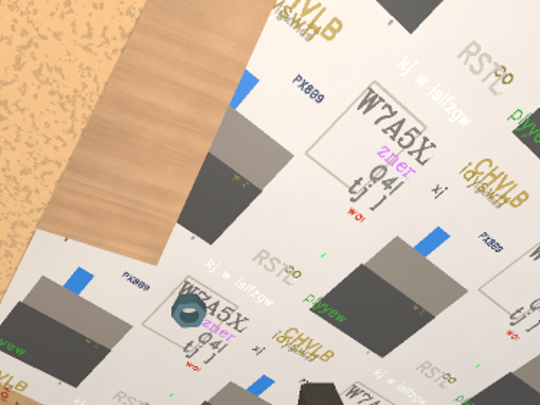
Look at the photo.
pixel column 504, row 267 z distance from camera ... 0.36 m
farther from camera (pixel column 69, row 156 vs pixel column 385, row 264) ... Pixel column 385, row 264
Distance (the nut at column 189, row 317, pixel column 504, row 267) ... 0.20 m
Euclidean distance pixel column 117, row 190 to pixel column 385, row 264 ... 0.17 m
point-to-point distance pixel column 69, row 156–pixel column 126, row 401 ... 0.23 m
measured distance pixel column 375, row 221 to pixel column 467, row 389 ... 0.17 m
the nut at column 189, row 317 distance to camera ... 0.34 m
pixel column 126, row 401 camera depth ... 0.37 m
